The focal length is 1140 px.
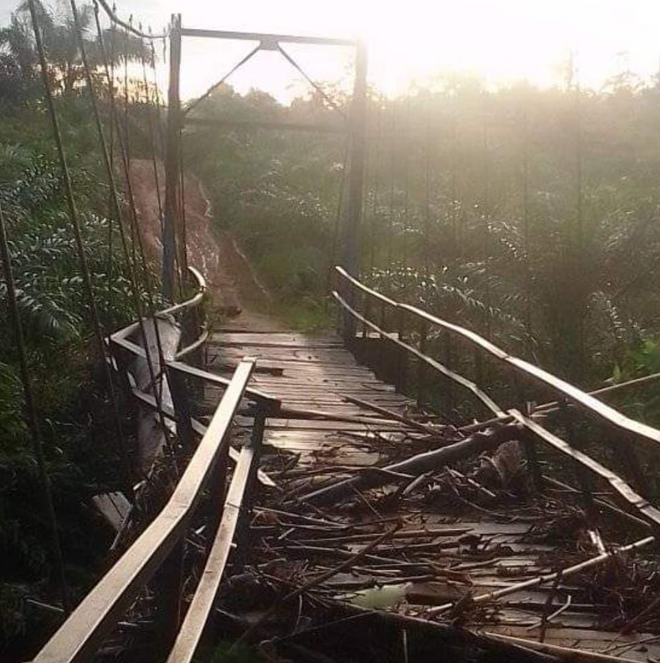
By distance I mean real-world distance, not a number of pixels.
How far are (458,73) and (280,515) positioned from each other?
18281mm

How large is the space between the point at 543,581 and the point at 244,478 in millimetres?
837

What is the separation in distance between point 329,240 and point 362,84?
8391mm

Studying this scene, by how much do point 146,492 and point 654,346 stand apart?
14.8 ft

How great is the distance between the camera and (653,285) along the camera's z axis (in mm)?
10751

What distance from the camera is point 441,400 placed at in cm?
934

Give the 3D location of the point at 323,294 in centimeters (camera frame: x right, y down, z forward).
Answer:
(-9, -55, 1694)

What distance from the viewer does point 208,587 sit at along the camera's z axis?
6.87ft

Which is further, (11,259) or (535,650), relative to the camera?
(11,259)

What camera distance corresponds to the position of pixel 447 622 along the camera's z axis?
274cm

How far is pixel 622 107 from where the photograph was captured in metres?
23.3

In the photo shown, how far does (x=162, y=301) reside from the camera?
9007 mm

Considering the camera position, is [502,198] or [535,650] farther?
[502,198]

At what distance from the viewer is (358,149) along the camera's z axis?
10492 mm

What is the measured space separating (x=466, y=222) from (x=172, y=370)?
10.5m

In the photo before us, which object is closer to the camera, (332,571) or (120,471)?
(332,571)

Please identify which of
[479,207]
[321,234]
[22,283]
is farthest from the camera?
[321,234]

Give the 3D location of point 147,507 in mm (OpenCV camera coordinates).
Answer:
(-603, 580, 3760)

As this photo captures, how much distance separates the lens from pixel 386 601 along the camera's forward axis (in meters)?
2.91

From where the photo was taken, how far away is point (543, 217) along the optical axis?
1127 cm

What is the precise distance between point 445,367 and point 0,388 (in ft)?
7.24

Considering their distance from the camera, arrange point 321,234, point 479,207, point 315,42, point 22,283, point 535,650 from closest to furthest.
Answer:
1. point 535,650
2. point 22,283
3. point 315,42
4. point 479,207
5. point 321,234

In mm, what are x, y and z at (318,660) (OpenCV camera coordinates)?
(-28, 787, 2719)
